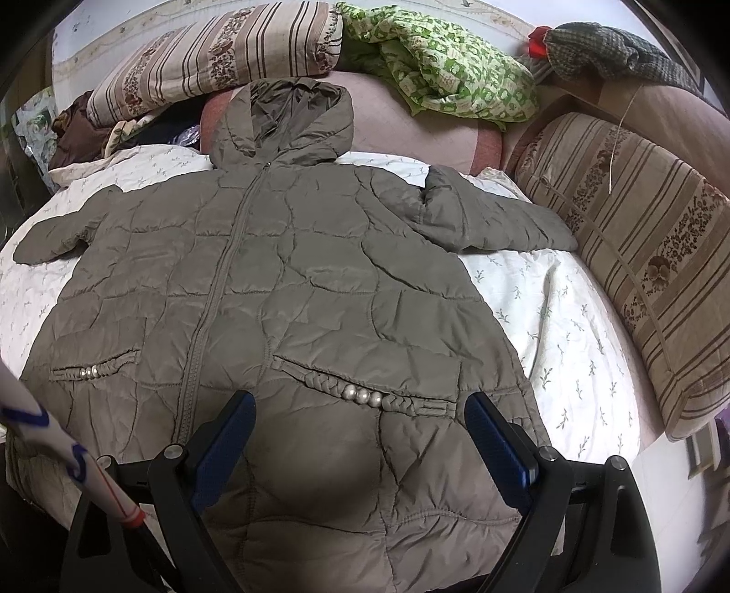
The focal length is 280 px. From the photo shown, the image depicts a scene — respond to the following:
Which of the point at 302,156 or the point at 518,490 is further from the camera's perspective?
the point at 302,156

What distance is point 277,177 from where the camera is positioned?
384 mm

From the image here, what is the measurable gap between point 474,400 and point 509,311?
0.803ft

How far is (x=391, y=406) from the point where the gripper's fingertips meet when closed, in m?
0.07

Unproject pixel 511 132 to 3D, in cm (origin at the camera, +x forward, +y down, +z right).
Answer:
(57.0, -50.0, 41.0)

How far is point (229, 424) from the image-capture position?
0.08 m

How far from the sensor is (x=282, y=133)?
49.2 centimetres

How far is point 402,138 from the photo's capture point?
0.57 metres

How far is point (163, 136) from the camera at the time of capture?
1.691 ft

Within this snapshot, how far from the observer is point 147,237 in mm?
258

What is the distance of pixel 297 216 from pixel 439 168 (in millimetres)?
245

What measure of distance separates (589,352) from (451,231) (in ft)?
0.82

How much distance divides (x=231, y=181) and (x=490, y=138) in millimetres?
643

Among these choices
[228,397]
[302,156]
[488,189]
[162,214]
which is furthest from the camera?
[488,189]

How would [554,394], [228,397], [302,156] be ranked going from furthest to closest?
[302,156] > [554,394] > [228,397]

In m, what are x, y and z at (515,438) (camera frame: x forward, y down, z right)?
(0.075, 0.040, 0.050)

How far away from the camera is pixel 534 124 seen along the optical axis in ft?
1.70

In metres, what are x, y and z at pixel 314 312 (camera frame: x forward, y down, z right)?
(0.237, -0.002, -0.040)

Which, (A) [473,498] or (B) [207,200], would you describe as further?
(B) [207,200]

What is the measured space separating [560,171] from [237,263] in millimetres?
687

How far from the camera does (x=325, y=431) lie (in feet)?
0.56

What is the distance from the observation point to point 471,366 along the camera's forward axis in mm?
209

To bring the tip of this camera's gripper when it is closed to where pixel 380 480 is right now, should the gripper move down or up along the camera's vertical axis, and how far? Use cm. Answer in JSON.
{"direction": "down", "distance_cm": 6.9}

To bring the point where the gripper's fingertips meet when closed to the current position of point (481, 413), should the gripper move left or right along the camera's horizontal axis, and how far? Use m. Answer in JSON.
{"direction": "right", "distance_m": 0.043}

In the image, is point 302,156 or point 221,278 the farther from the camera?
point 302,156

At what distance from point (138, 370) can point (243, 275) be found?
13.7cm

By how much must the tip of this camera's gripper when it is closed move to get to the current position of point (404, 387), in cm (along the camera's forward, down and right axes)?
(6.5, 1.5, 2.9)
